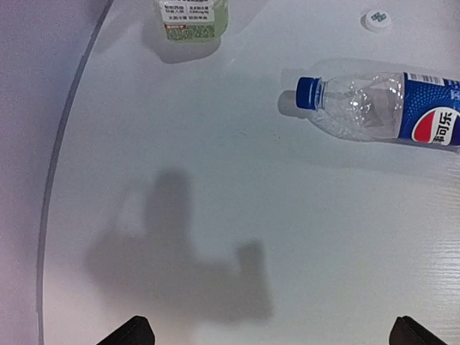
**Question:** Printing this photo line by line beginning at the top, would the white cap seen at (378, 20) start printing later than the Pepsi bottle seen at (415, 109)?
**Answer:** No.

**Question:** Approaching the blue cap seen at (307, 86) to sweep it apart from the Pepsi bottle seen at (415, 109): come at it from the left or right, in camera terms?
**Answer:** Right.

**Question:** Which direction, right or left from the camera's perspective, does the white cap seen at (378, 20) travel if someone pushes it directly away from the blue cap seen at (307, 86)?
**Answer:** Right.

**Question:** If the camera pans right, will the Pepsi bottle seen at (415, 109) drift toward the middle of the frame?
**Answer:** Yes.

